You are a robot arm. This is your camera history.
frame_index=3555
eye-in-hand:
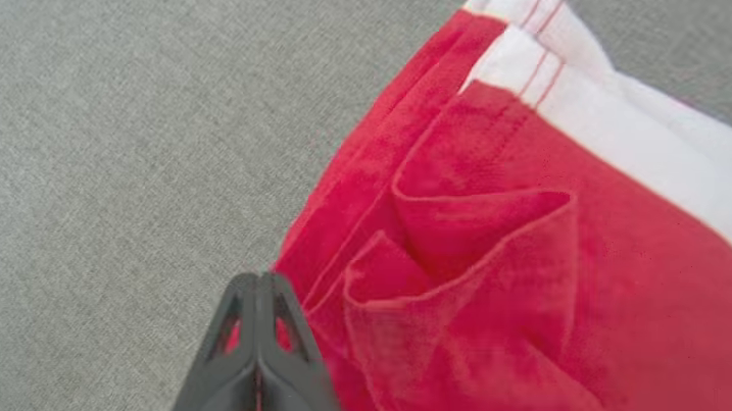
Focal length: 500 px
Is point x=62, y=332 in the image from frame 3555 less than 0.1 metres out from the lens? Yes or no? No
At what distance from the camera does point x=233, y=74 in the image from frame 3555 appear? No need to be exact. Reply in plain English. The depth is 0.20 metres.
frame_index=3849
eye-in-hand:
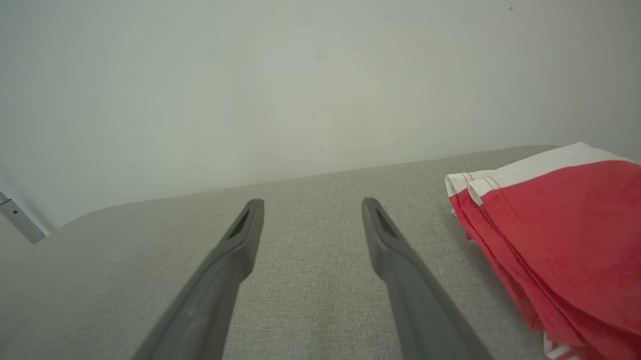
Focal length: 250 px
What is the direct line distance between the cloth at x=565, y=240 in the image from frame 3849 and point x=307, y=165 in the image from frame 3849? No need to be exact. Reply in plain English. Roughly 0.48 metres in a straight line.
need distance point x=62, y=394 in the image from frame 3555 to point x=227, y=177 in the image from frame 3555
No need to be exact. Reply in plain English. Roughly 0.11 metres.
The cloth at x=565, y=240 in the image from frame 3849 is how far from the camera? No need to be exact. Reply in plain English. Roughly 0.16 metres.
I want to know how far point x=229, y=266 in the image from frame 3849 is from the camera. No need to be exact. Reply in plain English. The camera is 0.07 metres from point x=229, y=266 in the image from frame 3849.
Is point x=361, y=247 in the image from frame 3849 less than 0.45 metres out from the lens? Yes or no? Yes
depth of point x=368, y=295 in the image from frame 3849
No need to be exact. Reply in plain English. It's about 0.21 metres away.
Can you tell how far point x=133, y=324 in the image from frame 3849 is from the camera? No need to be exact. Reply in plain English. It's about 0.23 metres away.
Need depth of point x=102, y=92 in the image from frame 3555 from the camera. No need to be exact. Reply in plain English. 0.20 metres, roughly.
